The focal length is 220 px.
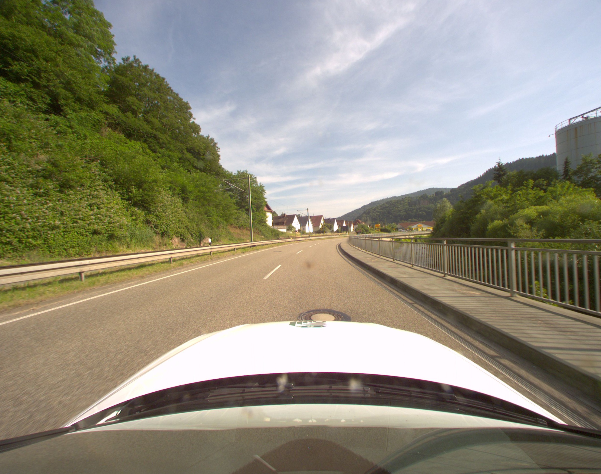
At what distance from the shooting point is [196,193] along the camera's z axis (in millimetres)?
27678

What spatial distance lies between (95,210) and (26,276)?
13.2 meters

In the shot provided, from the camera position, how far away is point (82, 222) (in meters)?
14.2

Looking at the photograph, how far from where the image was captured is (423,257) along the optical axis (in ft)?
27.0

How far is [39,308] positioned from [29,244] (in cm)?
1076

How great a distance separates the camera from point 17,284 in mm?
5800

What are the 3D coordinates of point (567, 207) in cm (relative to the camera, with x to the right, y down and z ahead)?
(2448, -262, 2095)

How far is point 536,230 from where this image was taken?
64.9 feet

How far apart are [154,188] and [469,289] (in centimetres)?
2341

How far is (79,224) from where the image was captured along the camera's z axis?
13.9 meters

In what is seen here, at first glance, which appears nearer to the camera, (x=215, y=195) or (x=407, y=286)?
(x=407, y=286)

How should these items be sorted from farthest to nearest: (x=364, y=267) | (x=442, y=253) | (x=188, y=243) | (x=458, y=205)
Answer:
(x=458, y=205) > (x=188, y=243) > (x=364, y=267) > (x=442, y=253)

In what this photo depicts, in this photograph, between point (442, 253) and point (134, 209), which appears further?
point (134, 209)

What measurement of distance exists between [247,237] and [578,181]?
163 ft

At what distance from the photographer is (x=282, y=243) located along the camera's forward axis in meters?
35.1

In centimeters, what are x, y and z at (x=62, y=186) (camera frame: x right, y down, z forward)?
(-1513, -304, 1405)

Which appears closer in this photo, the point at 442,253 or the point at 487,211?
the point at 442,253

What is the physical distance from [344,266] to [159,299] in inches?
311

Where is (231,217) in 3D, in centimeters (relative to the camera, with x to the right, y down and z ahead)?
(-1280, -319, 3909)

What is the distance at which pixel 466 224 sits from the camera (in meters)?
37.4

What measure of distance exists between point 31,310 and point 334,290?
21.5ft

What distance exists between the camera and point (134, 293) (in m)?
5.90

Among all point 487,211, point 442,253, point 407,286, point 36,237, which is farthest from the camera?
point 487,211
